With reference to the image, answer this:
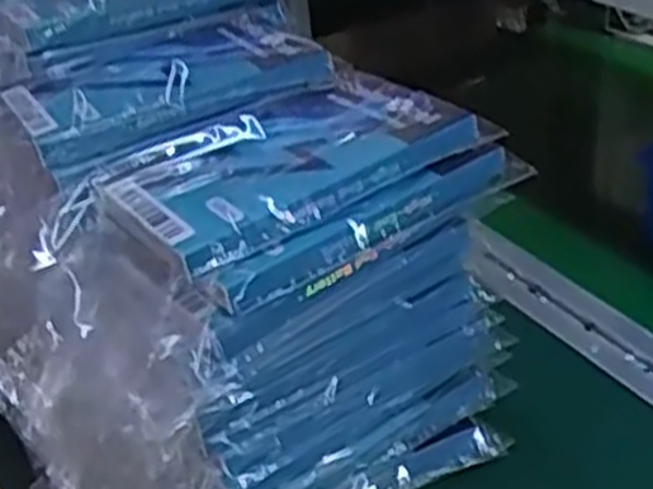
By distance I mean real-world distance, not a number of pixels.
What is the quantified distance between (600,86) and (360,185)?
0.657 metres

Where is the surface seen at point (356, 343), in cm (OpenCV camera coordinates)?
(1.2, 4.0, 38.5)

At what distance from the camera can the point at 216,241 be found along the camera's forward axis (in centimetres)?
32.8

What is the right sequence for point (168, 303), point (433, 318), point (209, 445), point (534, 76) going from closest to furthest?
point (168, 303) → point (209, 445) → point (433, 318) → point (534, 76)

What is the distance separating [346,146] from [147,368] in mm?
112

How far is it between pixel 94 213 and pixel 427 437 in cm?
17.6

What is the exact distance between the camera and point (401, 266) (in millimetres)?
375

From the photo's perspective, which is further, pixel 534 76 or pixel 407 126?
pixel 534 76

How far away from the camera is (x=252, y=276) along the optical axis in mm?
333

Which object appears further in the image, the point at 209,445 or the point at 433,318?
the point at 433,318

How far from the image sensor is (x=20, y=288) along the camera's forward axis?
0.376m

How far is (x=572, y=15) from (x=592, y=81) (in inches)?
2.74

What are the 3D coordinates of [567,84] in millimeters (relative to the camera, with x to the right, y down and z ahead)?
(241, -161, 961)

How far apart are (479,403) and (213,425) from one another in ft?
0.454

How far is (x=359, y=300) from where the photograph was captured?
0.373 m

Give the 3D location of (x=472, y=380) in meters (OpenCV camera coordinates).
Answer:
(0.066, 0.062, 0.434)

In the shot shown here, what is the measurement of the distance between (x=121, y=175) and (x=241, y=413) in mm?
104

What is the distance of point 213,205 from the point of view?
0.344 m

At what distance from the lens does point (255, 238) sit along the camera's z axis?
1.106 feet

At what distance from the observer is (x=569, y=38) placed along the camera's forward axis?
936mm

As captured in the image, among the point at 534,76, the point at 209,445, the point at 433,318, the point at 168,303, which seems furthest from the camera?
the point at 534,76

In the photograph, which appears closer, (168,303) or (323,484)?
(168,303)

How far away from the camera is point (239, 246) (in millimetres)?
330
